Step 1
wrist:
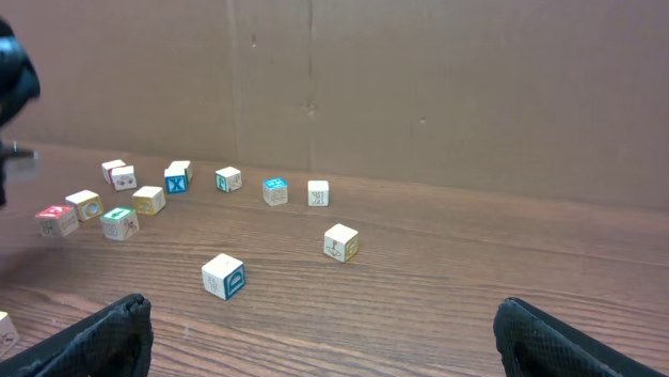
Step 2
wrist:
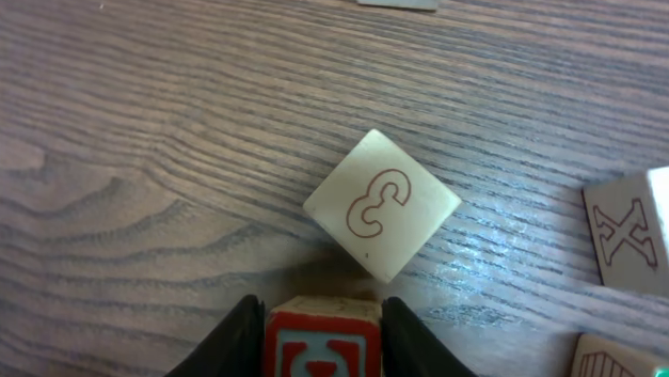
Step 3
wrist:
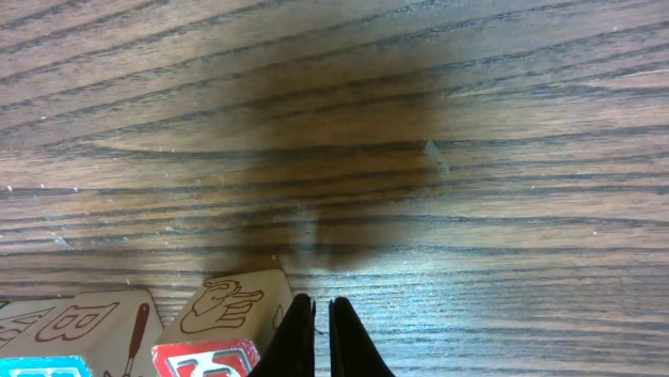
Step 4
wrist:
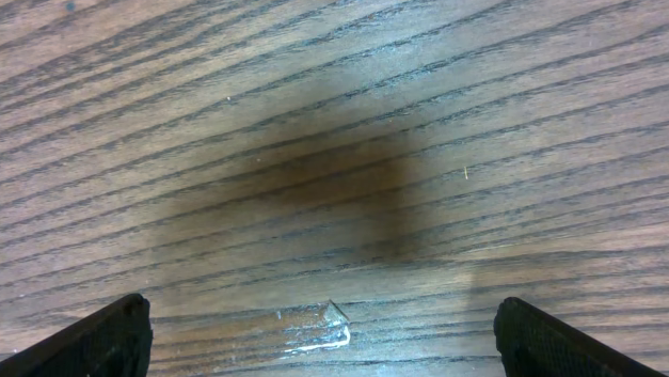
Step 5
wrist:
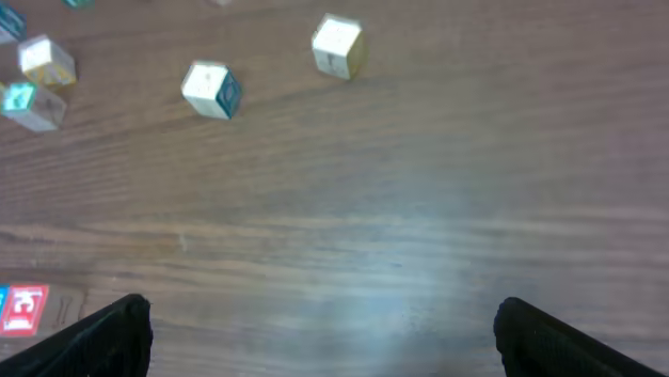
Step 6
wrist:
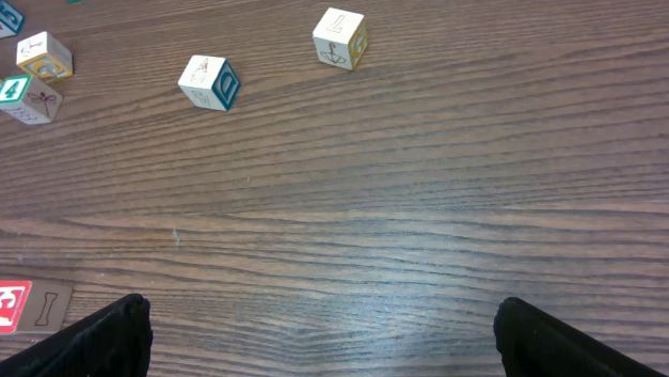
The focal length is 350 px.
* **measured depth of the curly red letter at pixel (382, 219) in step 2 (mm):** 89
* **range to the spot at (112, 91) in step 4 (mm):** 113
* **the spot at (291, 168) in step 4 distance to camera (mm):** 113
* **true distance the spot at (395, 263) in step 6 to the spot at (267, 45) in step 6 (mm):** 218
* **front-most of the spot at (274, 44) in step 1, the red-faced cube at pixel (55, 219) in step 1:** red-faced cube at pixel (55, 219) in step 1
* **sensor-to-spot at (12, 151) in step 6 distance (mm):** 306
